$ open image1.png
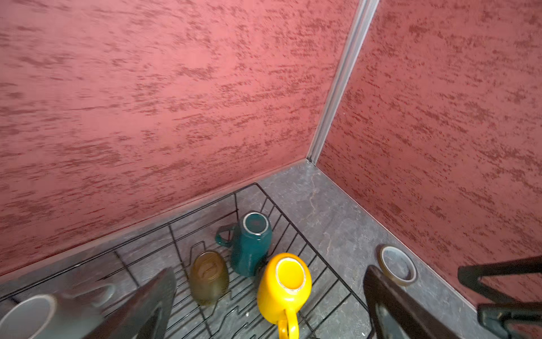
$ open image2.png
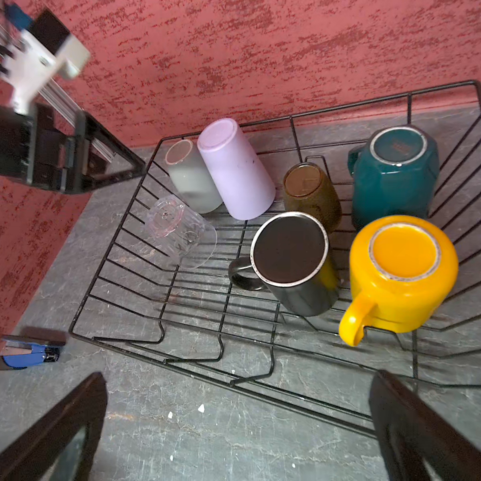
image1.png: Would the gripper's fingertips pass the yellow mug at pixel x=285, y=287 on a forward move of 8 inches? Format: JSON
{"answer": true}

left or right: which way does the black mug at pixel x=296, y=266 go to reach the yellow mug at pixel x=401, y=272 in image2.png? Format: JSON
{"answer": "right"}

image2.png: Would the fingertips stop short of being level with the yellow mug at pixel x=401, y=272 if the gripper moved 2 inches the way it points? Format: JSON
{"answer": true}

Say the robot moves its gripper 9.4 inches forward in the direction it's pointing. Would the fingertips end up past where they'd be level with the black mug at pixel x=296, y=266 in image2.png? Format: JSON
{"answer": true}

